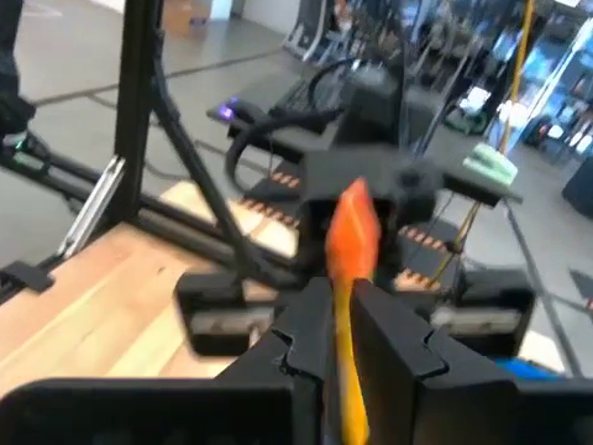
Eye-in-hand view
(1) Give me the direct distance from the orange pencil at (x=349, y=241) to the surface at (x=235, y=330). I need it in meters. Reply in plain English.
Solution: roughly 0.10 m
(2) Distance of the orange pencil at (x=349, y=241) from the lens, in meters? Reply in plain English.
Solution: Estimated at 0.15 m.
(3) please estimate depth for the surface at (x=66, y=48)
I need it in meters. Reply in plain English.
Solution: 3.66 m.
